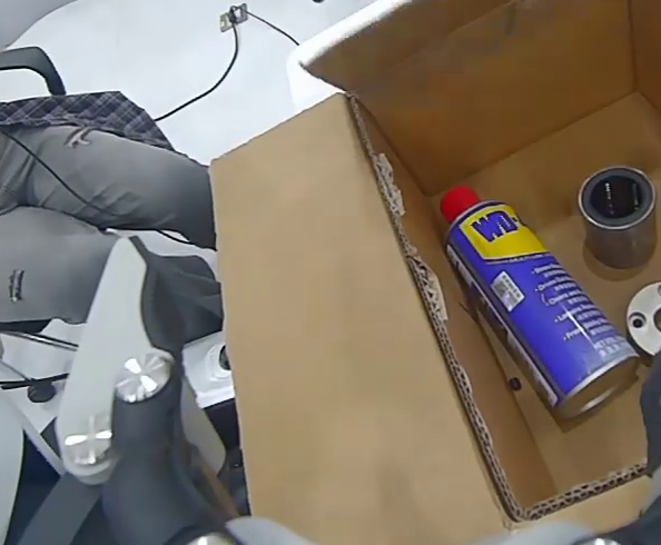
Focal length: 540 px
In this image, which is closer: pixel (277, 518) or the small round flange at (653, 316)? Pixel (277, 518)
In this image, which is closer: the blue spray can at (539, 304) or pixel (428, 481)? Pixel (428, 481)
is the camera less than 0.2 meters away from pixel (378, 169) No
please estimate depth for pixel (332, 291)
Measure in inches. 12.5 inches
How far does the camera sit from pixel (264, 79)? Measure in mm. 1675 millimeters
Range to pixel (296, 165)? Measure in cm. 37.9 centimeters
